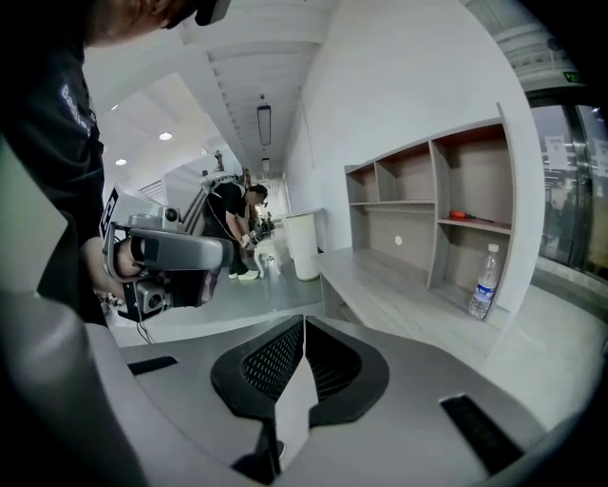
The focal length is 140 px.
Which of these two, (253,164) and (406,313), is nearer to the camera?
(406,313)

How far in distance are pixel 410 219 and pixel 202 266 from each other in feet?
2.58

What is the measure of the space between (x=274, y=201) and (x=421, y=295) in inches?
176.98

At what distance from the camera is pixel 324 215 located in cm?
174.1

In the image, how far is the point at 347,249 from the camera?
1020 mm

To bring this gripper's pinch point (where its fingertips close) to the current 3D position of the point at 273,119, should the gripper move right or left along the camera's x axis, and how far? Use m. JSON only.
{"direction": "left", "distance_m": 0.529}

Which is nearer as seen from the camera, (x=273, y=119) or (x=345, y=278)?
(x=345, y=278)

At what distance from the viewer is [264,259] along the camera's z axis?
7.449 feet

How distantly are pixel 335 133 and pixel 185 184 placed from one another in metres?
3.20

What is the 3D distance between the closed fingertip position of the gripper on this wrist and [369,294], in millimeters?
481

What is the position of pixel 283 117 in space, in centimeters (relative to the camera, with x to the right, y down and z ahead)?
(-35.8, -215.9, 193.7)

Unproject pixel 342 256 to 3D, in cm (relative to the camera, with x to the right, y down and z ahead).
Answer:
(24.4, 7.4, 90.5)

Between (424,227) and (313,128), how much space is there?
1621 millimetres

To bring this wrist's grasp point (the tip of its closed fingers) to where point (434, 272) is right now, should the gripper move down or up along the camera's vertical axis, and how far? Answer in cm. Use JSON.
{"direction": "down", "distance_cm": 4.9}

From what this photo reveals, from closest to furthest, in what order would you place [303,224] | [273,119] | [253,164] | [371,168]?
1. [371,168]
2. [303,224]
3. [273,119]
4. [253,164]

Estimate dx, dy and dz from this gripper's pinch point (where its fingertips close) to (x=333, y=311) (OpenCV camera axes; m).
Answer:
(0.243, 0.486, 0.980)

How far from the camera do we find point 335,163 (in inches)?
46.27

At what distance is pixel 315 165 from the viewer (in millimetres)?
1626

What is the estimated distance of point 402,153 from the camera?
45.9 cm

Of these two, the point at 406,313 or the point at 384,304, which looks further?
the point at 384,304

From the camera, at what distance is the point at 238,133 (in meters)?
2.10

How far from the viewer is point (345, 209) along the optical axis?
122.5cm

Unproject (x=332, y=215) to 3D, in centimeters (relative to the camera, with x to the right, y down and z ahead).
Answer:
(30.3, -31.7, 150.2)

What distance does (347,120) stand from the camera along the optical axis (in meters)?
0.84

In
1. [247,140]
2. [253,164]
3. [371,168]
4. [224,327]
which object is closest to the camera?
[371,168]

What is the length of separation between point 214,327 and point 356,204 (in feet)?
4.63

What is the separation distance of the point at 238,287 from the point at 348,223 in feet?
4.49
